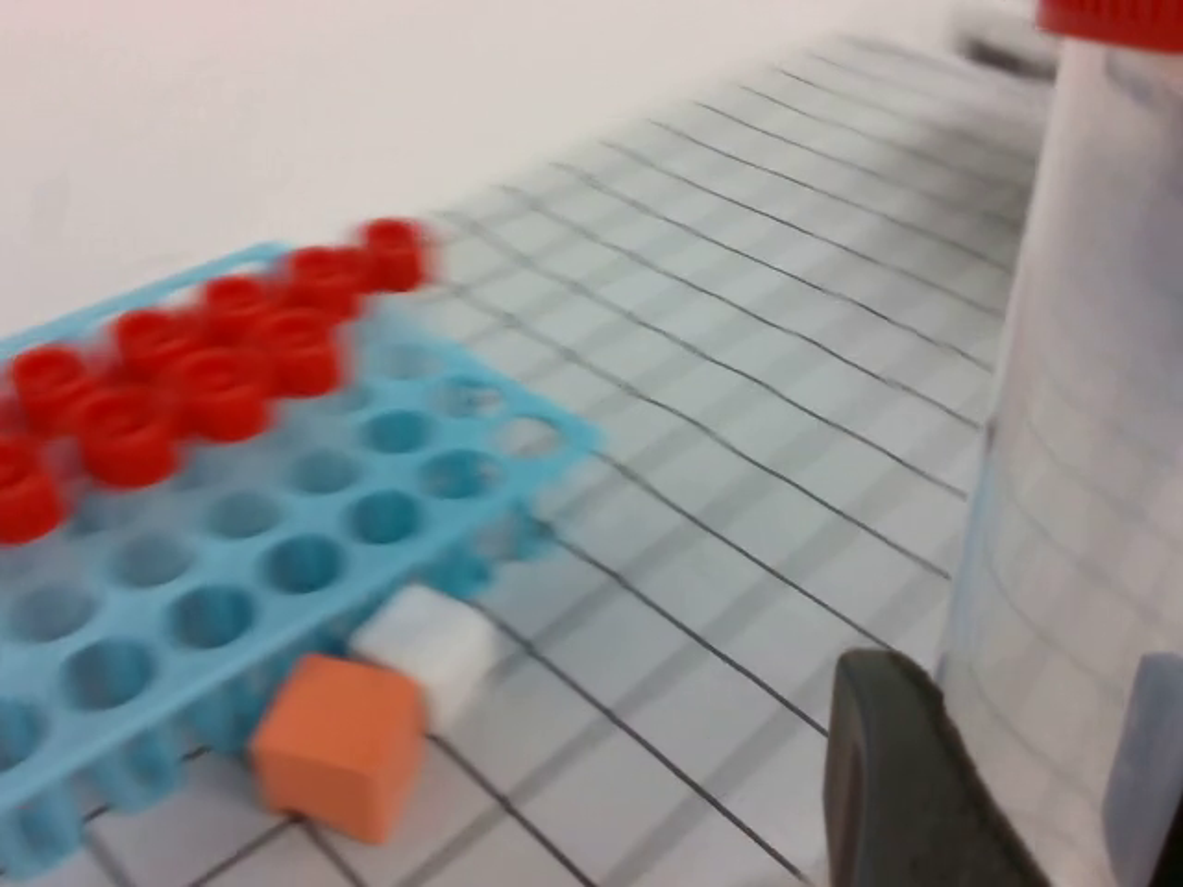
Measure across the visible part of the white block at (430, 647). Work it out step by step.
Actual size ≈ 4.3 cm
Edges: (386, 605), (476, 690)
Apparent size = √((476 − 386)² + (690 − 605)²) = 124 px
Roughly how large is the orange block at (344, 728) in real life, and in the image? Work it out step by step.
Actual size ≈ 4.7 cm
Edges: (311, 818), (368, 665)
Apparent size = √((368 − 311)² + (818 − 665)²) = 163 px
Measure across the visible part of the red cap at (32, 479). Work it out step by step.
Actual size ≈ 2.7 cm
Edges: (32, 442), (32, 540)
Apparent size = 540 − 442 = 98 px
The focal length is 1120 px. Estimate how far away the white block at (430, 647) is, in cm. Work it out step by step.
Depth = focal length × actual size / apparent size = 1120 × 4.3 / 124 = 38.8 cm
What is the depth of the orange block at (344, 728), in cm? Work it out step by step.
Depth = focal length × actual size / apparent size = 1120 × 4.7 / 163 = 32.3 cm
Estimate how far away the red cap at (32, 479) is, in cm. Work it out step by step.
Depth = focal length × actual size / apparent size = 1120 × 2.7 / 98 = 30.9 cm
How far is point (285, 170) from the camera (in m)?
0.552
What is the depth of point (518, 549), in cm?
44.9
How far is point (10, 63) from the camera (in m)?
0.435
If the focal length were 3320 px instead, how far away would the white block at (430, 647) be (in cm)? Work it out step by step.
Depth = focal length × actual size / apparent size = 3320 × 4.3 / 124 = 115.1 cm
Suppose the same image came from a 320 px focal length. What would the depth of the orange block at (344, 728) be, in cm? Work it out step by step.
Depth = focal length × actual size / apparent size = 320 × 4.7 / 163 = 9.2 cm
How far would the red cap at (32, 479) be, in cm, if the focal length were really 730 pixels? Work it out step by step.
Depth = focal length × actual size / apparent size = 730 × 2.7 / 98 = 20.1 cm
